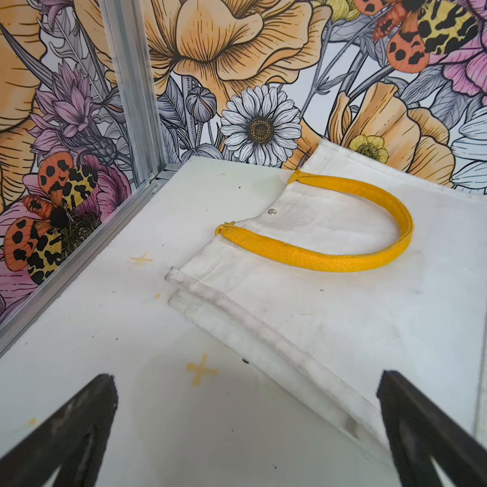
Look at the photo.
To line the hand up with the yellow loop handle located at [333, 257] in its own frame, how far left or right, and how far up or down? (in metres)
right 0.070 m and down 0.031 m

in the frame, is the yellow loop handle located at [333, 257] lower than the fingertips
no

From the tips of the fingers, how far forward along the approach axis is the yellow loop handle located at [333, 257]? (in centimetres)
13.5 cm

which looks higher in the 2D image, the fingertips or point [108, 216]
point [108, 216]

